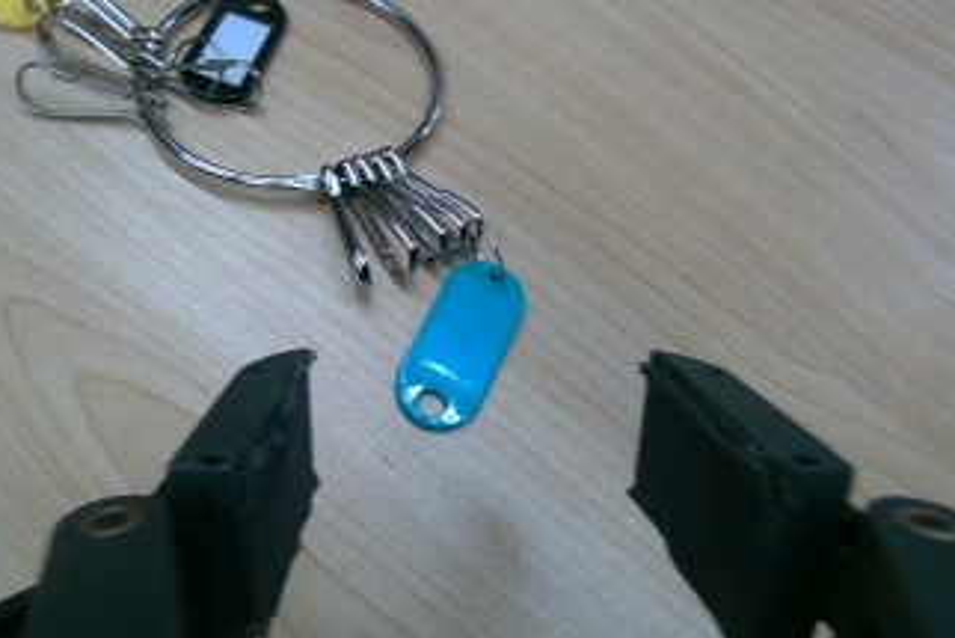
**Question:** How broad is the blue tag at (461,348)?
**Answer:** Close to 0.021 m.

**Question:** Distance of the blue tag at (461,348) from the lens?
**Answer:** 0.159 m.

